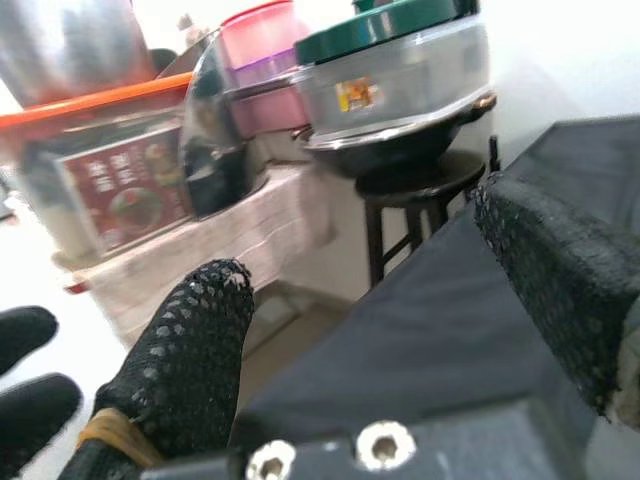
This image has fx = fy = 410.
Camera-to-point at (217, 417) range? A rough figure will do.
Answer: Depth: 7cm.
Looking at this photo, what's the depth of the point at (601, 277)? A rough figure will do.
Answer: The point at (601, 277) sits about 6cm away.
What's the distance between the point at (217, 417) and the point at (339, 41)? A rough figure will do.
Answer: Looks like 64cm.
The point at (200, 305) — depth? A rough figure will do.
Answer: Roughly 8cm.
What depth does the camera see the point at (339, 41) at? A rough figure will do.
Answer: 62cm or so.
distance from camera to the point at (143, 453)? A rough figure will do.
Answer: That's 6cm.
How much distance separates the camera from the point at (103, 223)? A rough figure will do.
Answer: Close to 75cm.
